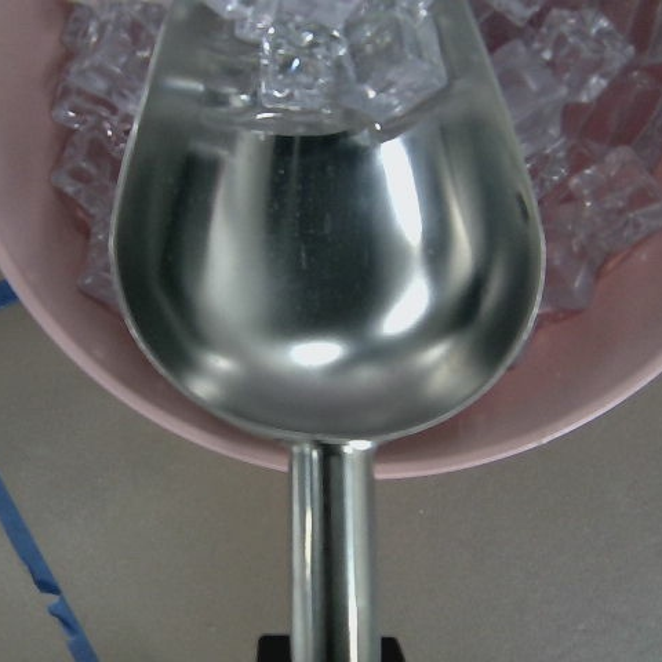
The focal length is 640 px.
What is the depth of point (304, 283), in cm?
15.1
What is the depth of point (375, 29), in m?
0.164
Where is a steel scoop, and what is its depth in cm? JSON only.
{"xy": [328, 262], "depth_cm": 15.3}
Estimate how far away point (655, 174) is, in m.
0.178
